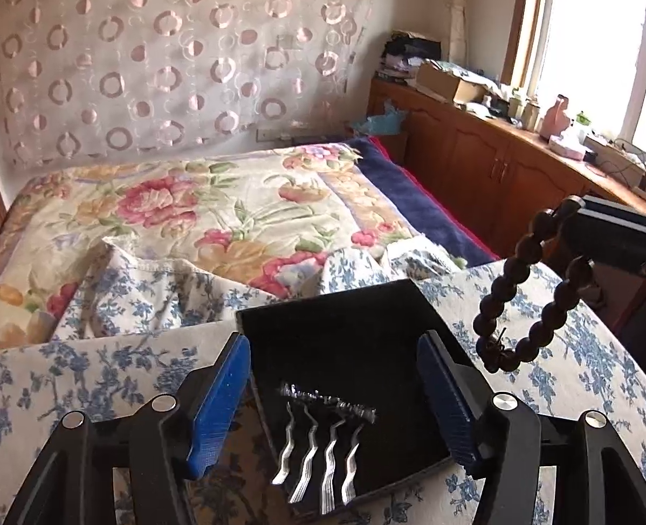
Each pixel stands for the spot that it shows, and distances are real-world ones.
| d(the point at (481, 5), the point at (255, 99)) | 1.5 m |
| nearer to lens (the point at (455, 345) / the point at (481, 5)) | The point at (455, 345) |
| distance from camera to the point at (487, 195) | 1.4 m |
